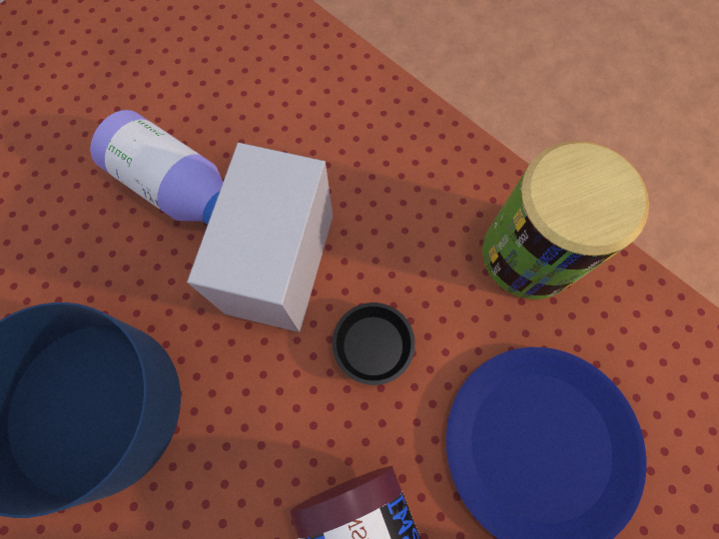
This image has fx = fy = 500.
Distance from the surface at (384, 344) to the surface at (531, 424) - 12 cm
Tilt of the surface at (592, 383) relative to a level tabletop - 27°
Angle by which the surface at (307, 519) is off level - 42°
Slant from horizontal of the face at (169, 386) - 89°
